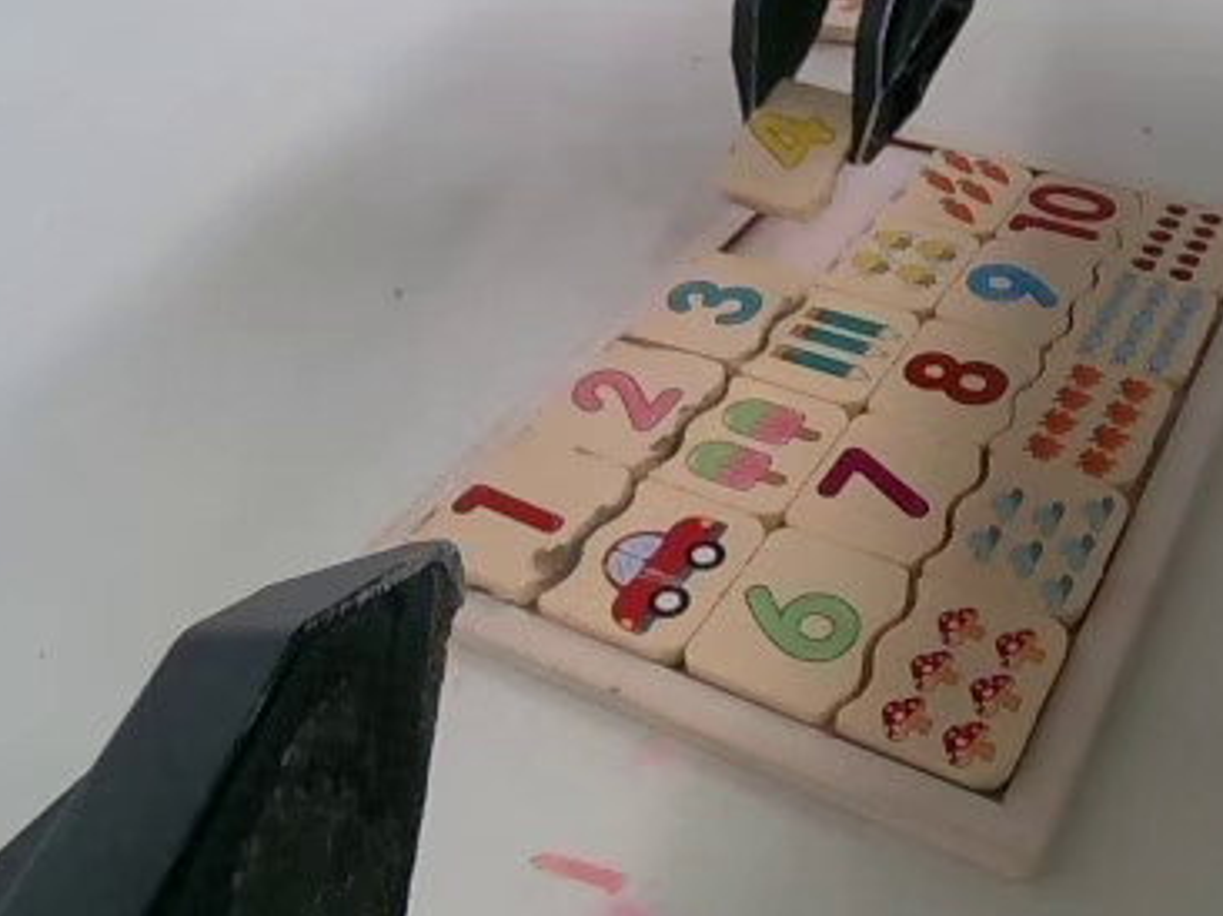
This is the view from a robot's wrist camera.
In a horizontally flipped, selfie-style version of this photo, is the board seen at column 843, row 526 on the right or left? left
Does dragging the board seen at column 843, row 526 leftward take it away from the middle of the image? no
